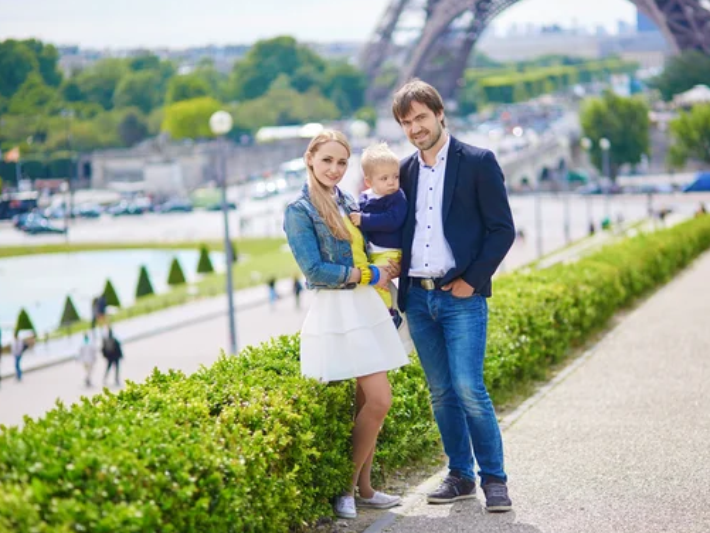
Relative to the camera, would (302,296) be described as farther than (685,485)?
Yes

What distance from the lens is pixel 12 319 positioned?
29.3 meters

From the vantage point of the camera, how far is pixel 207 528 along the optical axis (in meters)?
3.63

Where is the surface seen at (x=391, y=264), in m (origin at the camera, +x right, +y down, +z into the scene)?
(0.15, -0.01, 4.79)

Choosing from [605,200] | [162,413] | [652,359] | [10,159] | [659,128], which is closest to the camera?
[162,413]

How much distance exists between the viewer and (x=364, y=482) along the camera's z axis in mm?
4993

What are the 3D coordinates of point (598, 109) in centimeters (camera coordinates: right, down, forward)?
(1309, -841, 6338)

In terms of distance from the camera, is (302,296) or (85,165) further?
(85,165)

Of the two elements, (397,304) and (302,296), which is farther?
(302,296)

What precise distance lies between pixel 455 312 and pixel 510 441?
1.61 metres

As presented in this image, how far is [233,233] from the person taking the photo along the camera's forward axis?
52.2 m

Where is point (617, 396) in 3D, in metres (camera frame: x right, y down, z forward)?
(1.65, 0.81, 7.40)

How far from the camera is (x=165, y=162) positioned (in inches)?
2844

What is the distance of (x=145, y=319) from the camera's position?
27673 mm

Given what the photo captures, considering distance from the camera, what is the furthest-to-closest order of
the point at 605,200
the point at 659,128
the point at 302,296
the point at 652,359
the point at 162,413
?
the point at 659,128, the point at 605,200, the point at 302,296, the point at 652,359, the point at 162,413

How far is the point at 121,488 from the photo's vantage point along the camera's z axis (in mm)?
3320

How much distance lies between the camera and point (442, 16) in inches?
2609

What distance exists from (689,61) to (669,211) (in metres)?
21.6

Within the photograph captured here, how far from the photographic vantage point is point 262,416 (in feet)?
14.2

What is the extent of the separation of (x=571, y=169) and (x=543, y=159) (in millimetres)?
4115

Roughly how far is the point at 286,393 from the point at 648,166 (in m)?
65.7

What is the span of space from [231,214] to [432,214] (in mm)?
54502

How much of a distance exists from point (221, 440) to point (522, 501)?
1.57m
